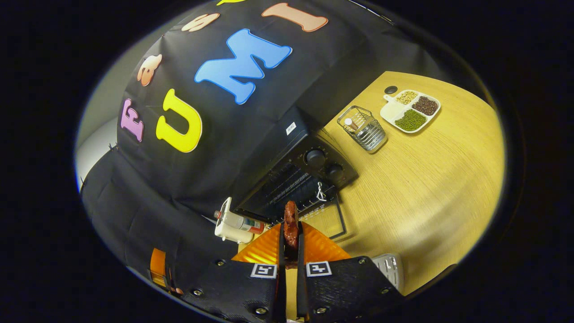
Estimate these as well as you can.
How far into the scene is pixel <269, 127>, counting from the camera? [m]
Maybe 0.591 m.
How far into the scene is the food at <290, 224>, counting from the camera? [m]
Maybe 0.111 m.
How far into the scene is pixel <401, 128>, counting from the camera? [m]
Maybe 0.254 m.
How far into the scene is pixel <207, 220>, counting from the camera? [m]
Maybe 0.806 m.
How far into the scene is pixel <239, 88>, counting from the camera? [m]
Maybe 0.473 m.
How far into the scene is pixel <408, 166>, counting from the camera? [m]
Maybe 0.217 m.
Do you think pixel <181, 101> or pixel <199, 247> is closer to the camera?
I'd say pixel <181, 101>.
